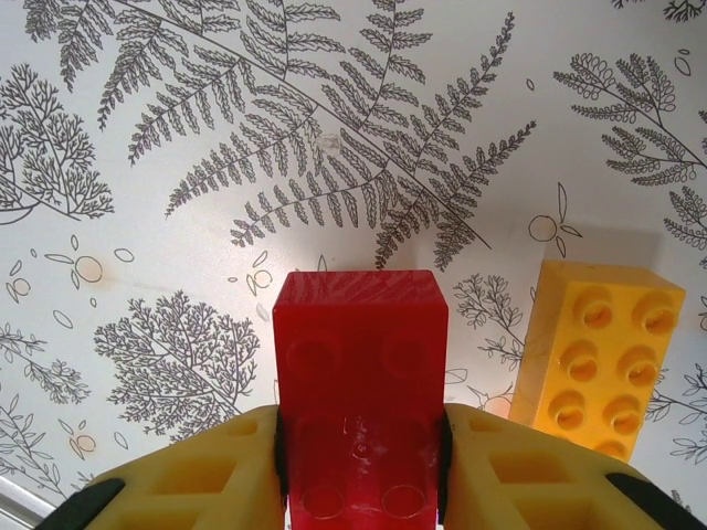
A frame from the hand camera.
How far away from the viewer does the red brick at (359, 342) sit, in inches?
~3.2 inches
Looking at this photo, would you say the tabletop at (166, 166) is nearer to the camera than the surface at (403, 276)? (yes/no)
no
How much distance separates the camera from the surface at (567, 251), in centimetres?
~13.0 centimetres
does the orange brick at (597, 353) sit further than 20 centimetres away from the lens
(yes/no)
no
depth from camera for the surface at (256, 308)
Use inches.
~5.6 inches
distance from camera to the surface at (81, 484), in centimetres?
~17.0 centimetres
